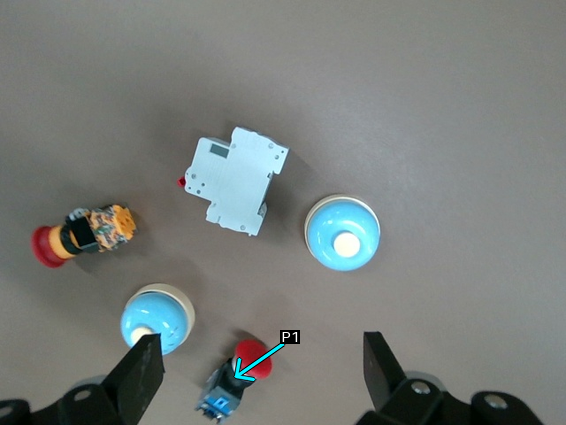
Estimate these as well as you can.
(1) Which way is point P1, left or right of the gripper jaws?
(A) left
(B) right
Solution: A
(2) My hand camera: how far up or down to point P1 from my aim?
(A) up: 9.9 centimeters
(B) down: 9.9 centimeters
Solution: B
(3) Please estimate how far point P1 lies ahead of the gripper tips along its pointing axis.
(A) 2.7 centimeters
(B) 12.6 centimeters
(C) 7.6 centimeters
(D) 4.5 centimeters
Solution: B
